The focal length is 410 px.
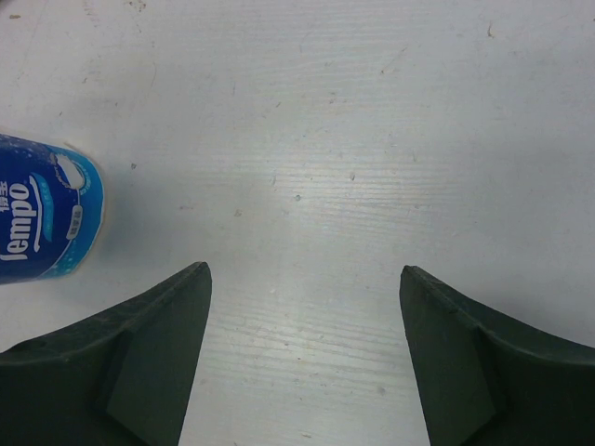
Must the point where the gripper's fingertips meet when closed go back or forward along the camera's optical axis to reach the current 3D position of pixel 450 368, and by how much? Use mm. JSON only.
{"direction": "back", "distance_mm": 54}

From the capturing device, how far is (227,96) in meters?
0.284

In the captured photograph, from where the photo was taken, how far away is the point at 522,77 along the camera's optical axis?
225 millimetres

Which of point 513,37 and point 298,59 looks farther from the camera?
point 298,59

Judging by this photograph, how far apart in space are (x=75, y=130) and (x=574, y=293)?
36.2cm

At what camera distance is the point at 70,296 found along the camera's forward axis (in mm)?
317

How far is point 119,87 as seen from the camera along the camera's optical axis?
31.3 cm

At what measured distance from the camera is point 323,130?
26.1 cm

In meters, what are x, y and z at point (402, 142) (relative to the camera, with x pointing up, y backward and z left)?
(0.049, -0.245, -0.064)

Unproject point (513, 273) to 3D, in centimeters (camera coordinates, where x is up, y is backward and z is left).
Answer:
(-2.9, -22.2, -12.2)

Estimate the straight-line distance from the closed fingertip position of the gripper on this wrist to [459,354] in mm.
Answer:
70

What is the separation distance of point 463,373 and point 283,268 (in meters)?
0.184

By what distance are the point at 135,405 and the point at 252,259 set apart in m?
0.185

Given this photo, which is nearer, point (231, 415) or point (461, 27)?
point (461, 27)

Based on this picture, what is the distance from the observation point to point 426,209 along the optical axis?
0.782 feet

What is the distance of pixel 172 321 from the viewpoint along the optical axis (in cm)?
10.9

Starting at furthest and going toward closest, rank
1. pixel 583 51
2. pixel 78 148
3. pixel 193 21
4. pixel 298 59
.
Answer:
pixel 78 148, pixel 193 21, pixel 298 59, pixel 583 51

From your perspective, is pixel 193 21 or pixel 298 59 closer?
pixel 298 59

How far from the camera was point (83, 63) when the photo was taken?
1.066 feet

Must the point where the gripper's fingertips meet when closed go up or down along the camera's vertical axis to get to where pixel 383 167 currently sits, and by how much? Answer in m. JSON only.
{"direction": "up", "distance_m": 0.052}

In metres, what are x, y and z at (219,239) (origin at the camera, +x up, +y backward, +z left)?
(-0.011, -0.280, 0.053)

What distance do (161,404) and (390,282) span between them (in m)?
0.167

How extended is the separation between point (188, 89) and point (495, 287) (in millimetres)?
243

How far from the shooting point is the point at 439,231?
235 millimetres

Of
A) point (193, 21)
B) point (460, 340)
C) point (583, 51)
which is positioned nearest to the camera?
point (460, 340)

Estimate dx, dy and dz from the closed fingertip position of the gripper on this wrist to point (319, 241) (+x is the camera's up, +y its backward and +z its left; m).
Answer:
(0.006, -0.108, -0.012)

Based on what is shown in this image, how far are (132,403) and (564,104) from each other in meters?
0.250
